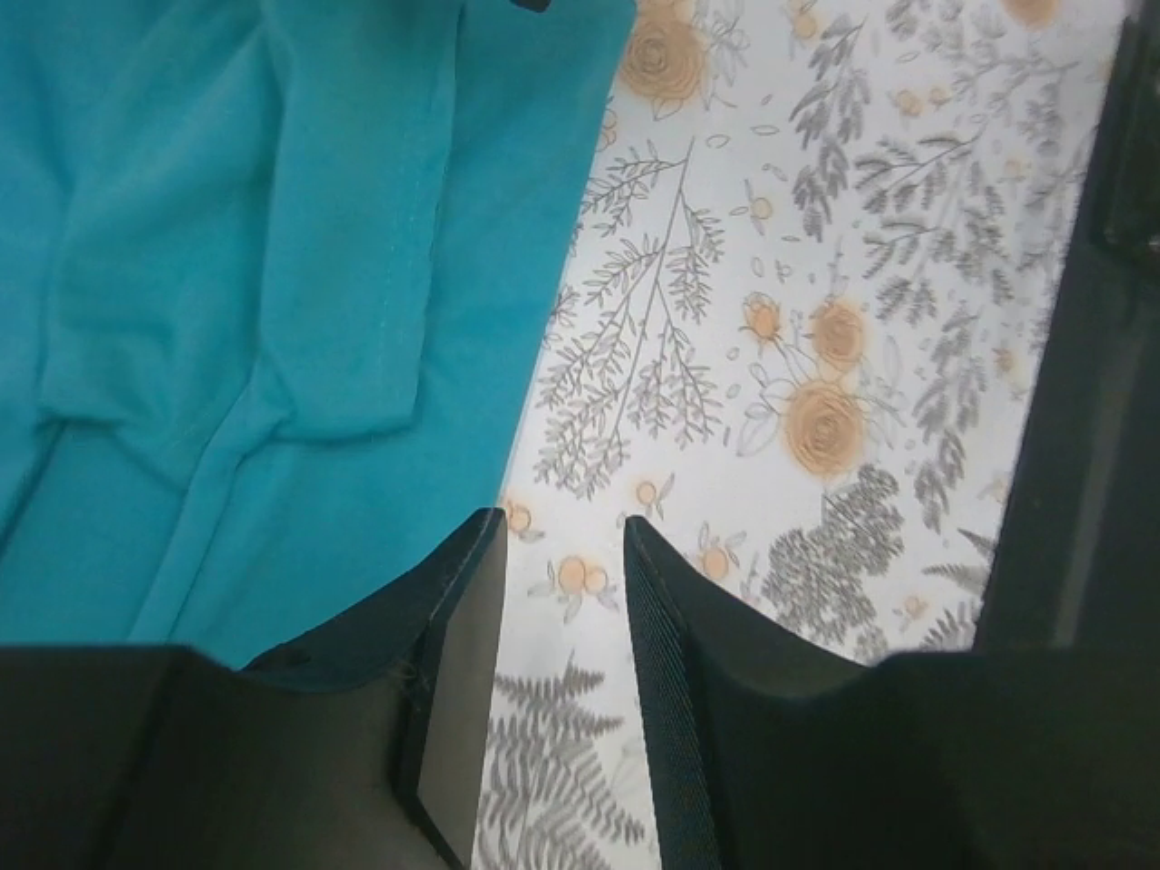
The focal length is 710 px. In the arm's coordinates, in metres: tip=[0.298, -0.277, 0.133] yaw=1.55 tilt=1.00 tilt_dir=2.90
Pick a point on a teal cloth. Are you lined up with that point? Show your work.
Teal cloth: pixel (287, 216)
Where the gripper would land if lowered straight down: (464, 516)
Gap right in the picture: about -0.062 m
Gap up in the picture: about 0.096 m
Picture right, in the arm's axes = (cos(yaw), sin(yaw)) = (cos(1.55), sin(1.55)) = (0.021, 1.000)
Picture up, in the arm's axes = (-sin(yaw), cos(yaw)) = (-1.000, 0.021)
Move = gap right * picture right + gap up * picture up = -0.062 * (0.021, 1.000) + 0.096 * (-1.000, 0.021) = (-0.097, -0.060) m
New position = tip + move = (0.298, -0.277) + (-0.097, -0.060) = (0.201, -0.337) m
Length of the move = sqrt((-0.097)^2 + (-0.060)^2) = 0.114 m
Lined up (within 0.02 m)? 0.114 >= 0.02, so no
